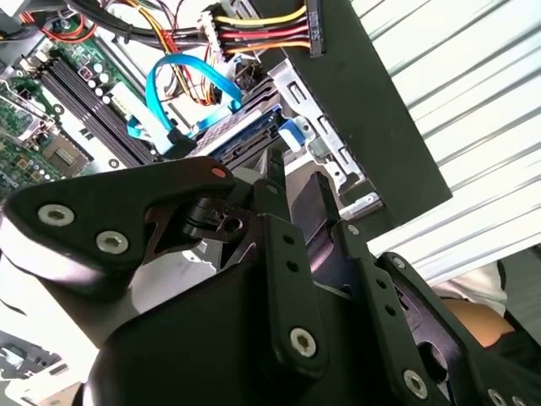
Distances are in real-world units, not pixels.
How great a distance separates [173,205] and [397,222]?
0.154 m

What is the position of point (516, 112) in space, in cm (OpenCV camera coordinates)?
(25.5, -9.1, 34.1)

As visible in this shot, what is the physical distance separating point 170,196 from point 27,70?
31.0cm

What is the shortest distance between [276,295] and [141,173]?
5.0 cm

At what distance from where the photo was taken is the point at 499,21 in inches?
11.80

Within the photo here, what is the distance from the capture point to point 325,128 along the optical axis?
0.597ft

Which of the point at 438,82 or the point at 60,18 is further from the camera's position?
the point at 438,82

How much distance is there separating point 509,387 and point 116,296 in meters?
0.099

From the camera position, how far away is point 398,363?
71 mm

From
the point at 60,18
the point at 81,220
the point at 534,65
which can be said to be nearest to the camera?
the point at 81,220

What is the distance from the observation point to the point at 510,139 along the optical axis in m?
0.356

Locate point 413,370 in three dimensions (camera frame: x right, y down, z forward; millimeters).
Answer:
(31, 37, 72)

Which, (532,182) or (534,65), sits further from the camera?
(532,182)

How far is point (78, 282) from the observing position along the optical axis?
65mm

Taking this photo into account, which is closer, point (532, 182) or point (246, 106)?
point (246, 106)

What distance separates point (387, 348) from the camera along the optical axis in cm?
7.4

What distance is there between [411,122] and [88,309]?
0.167 m

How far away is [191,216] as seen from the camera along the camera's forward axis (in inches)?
4.13

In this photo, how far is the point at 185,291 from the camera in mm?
73

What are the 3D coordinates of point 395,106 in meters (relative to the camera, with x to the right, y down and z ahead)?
(0.064, -0.049, 0.170)

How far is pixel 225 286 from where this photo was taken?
7.8 cm

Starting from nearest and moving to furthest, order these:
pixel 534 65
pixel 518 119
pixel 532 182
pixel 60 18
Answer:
pixel 60 18
pixel 534 65
pixel 518 119
pixel 532 182

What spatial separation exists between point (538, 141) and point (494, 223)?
0.353 feet
